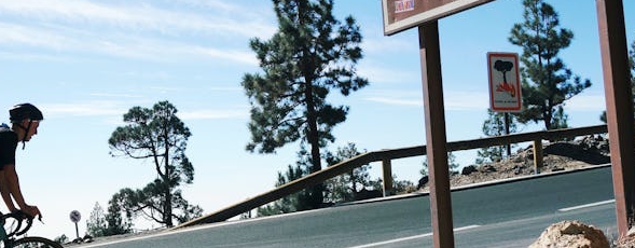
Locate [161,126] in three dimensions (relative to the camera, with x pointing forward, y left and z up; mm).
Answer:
(49579, 10312, -193)

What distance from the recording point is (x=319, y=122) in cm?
3521

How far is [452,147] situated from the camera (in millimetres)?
17366

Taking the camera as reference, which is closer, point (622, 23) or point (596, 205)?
point (622, 23)

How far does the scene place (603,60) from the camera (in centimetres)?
569

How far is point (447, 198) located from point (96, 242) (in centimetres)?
866

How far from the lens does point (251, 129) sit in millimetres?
35478

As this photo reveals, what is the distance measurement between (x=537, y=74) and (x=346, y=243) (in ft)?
119

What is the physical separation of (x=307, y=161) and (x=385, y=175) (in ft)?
60.7

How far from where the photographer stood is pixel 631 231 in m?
5.64

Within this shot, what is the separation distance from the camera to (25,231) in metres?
6.18

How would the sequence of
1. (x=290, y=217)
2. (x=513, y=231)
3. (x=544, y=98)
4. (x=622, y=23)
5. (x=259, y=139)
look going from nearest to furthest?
(x=622, y=23), (x=513, y=231), (x=290, y=217), (x=259, y=139), (x=544, y=98)

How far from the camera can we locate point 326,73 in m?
35.9

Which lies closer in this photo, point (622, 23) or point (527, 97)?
point (622, 23)

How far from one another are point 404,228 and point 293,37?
939 inches

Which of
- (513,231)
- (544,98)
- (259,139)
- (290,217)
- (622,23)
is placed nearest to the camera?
(622,23)

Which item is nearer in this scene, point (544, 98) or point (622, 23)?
point (622, 23)

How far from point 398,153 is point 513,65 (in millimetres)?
8838

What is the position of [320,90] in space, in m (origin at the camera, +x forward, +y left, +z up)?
(35.54, -0.12, 1.58)

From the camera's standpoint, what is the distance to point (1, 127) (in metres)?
5.91

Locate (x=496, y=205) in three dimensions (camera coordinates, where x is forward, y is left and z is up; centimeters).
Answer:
(1353, -302, -138)

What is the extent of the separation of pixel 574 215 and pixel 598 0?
20.7 feet

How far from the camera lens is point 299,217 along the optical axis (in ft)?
46.9
